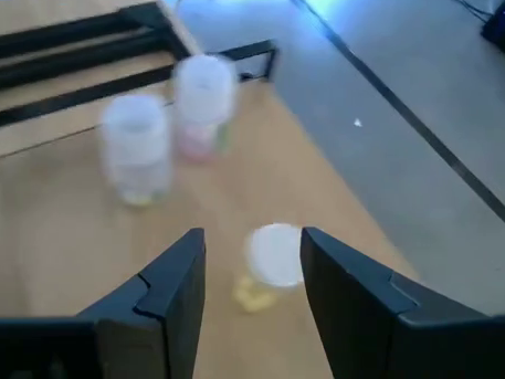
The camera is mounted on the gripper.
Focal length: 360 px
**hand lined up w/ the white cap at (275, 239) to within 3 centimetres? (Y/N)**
Y

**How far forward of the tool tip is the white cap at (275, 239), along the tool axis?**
~0.03 metres

